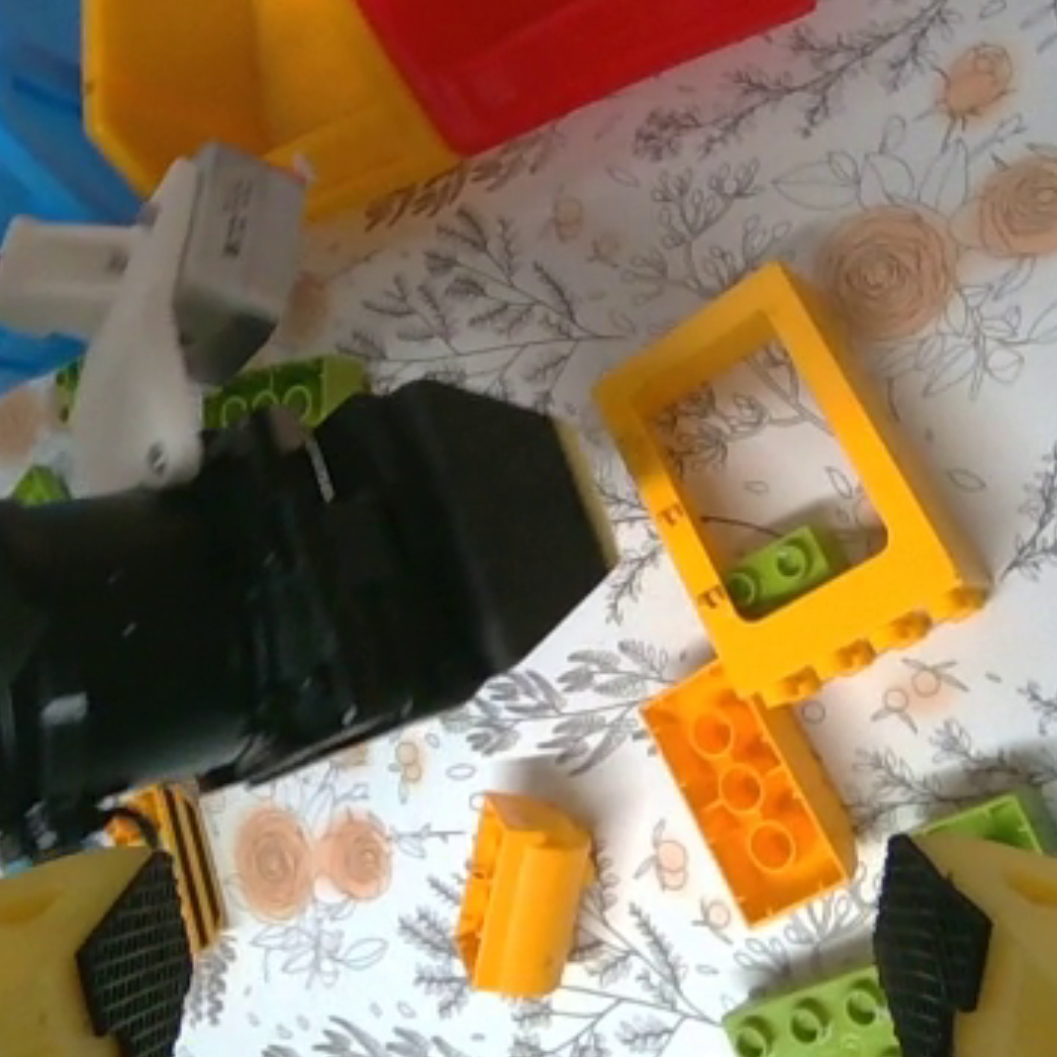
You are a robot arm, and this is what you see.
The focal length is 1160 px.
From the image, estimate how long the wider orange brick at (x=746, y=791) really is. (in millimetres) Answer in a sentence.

Along its longest axis, the wider orange brick at (x=746, y=791) measures 64 mm.

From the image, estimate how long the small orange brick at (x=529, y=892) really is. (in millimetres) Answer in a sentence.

Along its longest axis, the small orange brick at (x=529, y=892) measures 53 mm.

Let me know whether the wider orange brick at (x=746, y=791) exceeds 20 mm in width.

Yes

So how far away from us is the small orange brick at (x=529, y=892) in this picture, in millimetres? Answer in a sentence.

The small orange brick at (x=529, y=892) appears at a camera distance of 325 mm.

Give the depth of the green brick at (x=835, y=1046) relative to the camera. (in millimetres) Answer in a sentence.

Measured from the camera, the green brick at (x=835, y=1046) is 285 mm away.

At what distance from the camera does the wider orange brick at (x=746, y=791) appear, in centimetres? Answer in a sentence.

The wider orange brick at (x=746, y=791) is at a depth of 30.9 cm.

